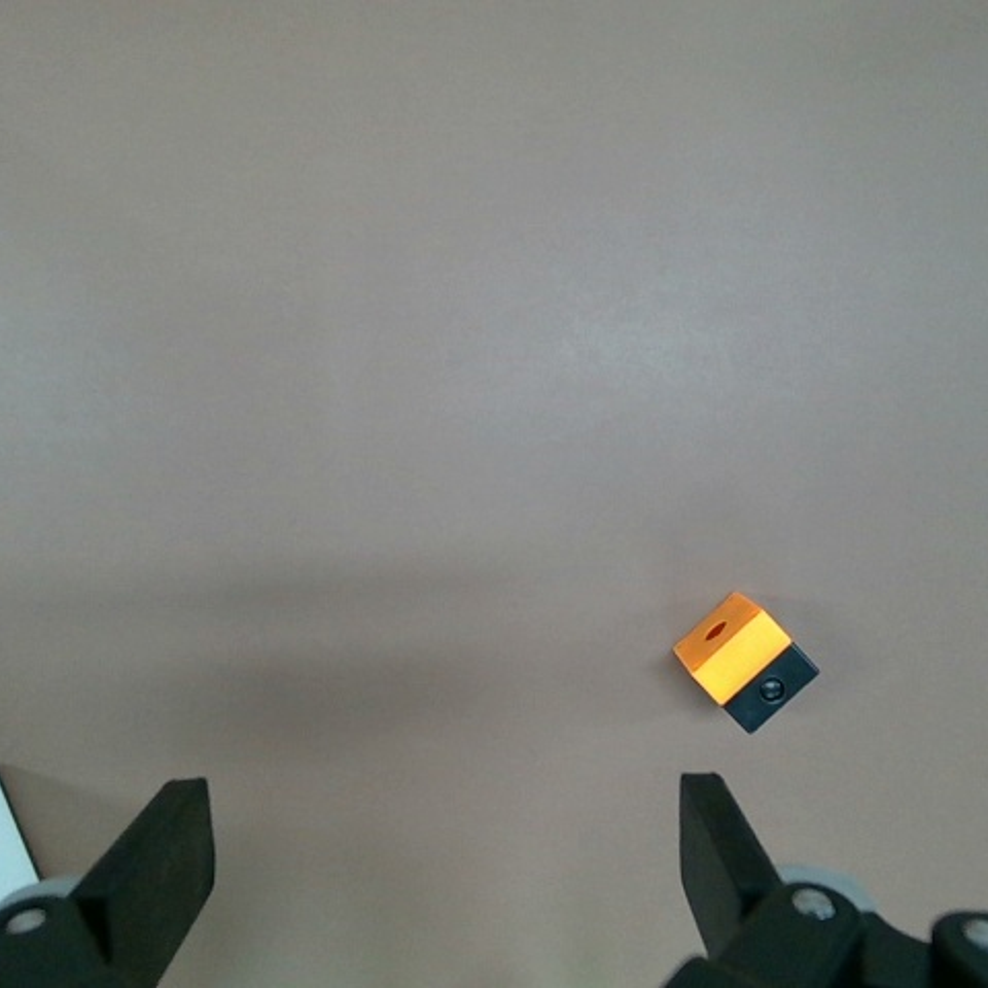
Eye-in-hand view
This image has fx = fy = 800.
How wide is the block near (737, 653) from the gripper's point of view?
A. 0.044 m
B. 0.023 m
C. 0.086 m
C
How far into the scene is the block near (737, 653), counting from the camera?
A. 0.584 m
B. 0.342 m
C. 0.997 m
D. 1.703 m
A
